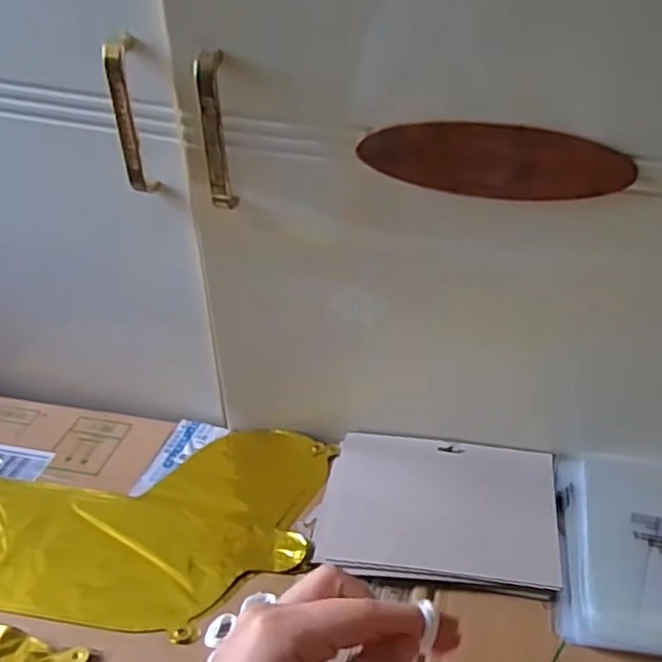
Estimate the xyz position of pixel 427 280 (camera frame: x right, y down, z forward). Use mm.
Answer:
(100, -39, 712)

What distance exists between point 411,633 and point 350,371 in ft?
1.485

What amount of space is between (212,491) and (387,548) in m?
0.170

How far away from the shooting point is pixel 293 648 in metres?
0.234

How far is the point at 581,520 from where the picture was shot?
571 millimetres

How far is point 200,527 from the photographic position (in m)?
0.583

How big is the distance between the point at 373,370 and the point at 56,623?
36.5 centimetres

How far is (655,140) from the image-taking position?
69.0cm

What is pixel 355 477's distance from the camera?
0.637 m

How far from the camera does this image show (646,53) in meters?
0.683

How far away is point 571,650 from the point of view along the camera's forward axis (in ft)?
1.547

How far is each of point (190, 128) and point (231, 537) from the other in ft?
1.019

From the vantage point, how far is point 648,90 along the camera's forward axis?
0.687 m

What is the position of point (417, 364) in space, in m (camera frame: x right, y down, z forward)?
(0.092, 0.043, 0.714)

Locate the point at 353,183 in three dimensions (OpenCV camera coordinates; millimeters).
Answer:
(27, -120, 691)

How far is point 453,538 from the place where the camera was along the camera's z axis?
22.46 inches
